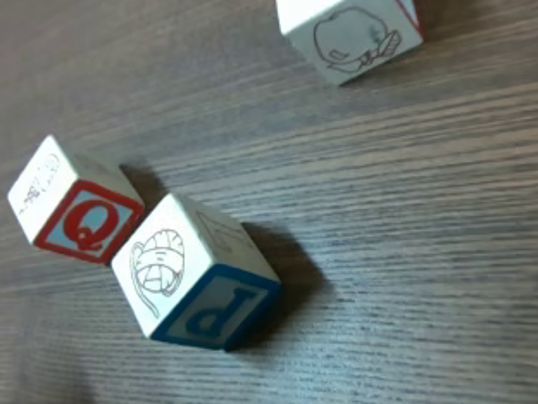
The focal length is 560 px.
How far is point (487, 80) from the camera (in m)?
0.148
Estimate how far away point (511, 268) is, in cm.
13.2
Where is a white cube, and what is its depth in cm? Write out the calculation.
Location: (76, 202)
Opposite edges: (52, 249), (96, 161)
Apparent span = √((96 − 52)² + (249 − 161)²) = 98 px
Actual span ≈ 3.4 cm
Distance = focal length × actual span ÷ apparent span = 560 × 3.4 ÷ 98 = 19.4 cm
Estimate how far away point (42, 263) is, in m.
0.231
